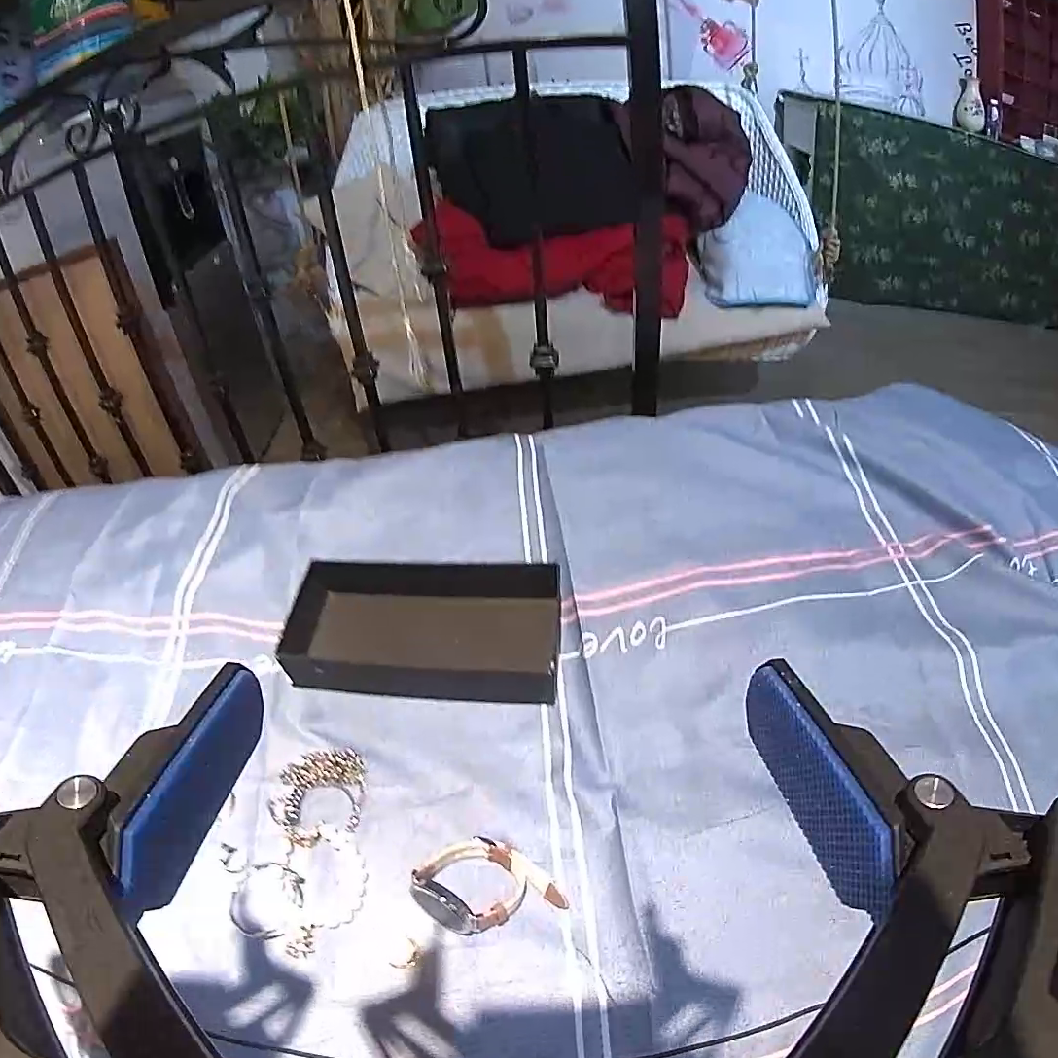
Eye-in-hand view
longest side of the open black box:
207 mm.
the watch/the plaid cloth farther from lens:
The plaid cloth.
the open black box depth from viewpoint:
445 mm.
